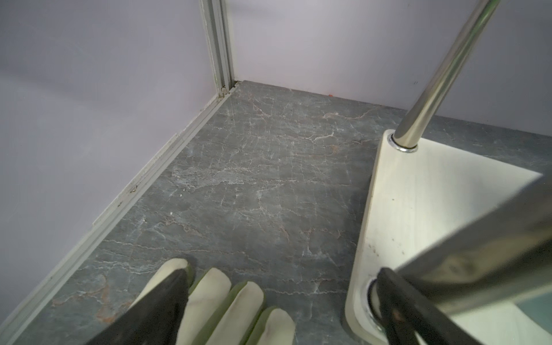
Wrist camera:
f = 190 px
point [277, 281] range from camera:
180 mm
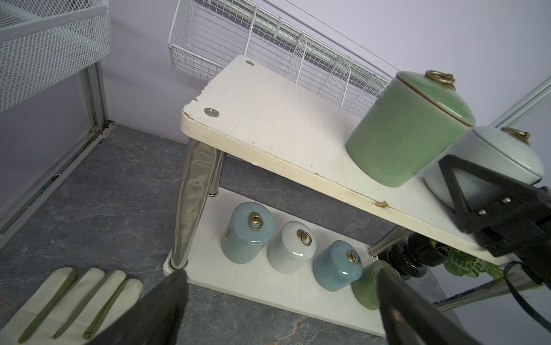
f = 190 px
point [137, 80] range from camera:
497 mm
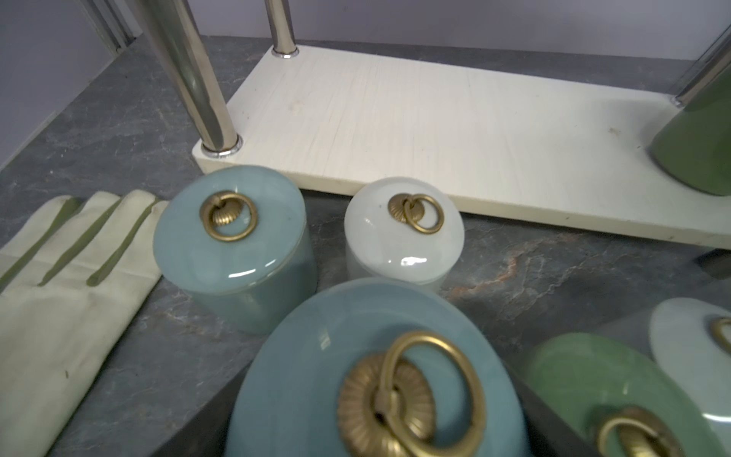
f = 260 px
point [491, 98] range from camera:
272 mm
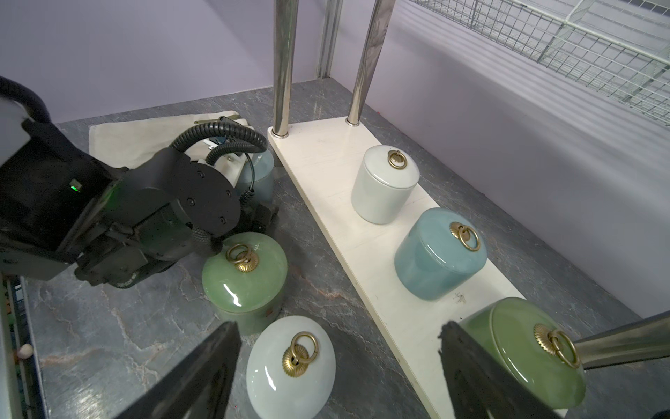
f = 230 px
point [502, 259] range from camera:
442 mm
